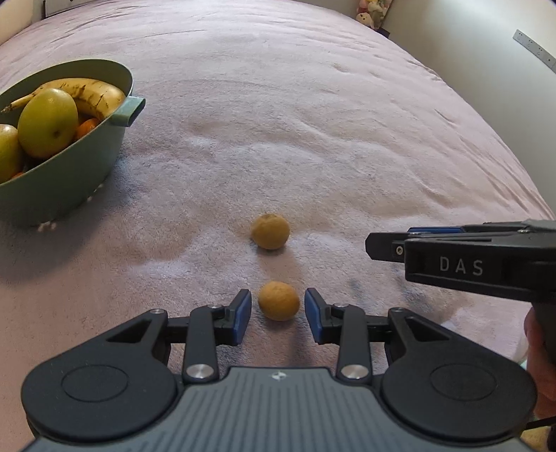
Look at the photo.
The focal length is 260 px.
(1) Where along the depth axis is pixel (197, 215), counting from the camera, in centimeters? Leave out the unit.
Solution: 20.3
(2) What's the distance from my viewpoint to pixel (226, 250), in centimeters? Leave out the unit.
Solution: 19.3
(3) What's the depth to pixel (434, 194), in centimeters? Leave out the unit.
Solution: 29.1
